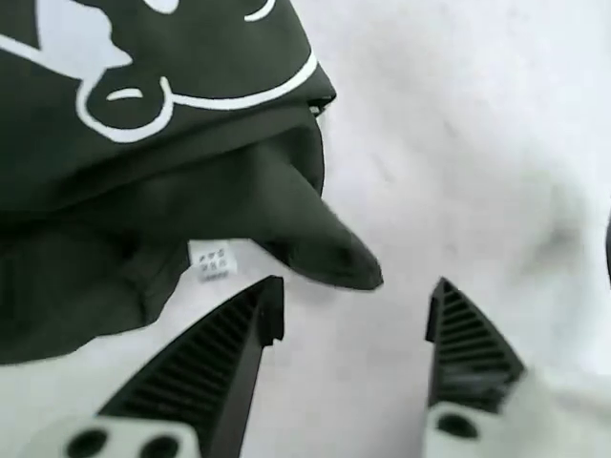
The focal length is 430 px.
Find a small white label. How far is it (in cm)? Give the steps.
Location: (213, 258)
Endpoints: (191, 262), (232, 253)
Apparent size = sqrt((232 - 191)^2 + (262 - 253)^2) = 42 px
Real size ≈ 1.9 cm
Depth = focal length * real size / apparent size = 430 * 1.9 / 42 = 19.5 cm
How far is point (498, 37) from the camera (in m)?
0.200
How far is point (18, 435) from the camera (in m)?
0.197
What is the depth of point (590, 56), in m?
0.207
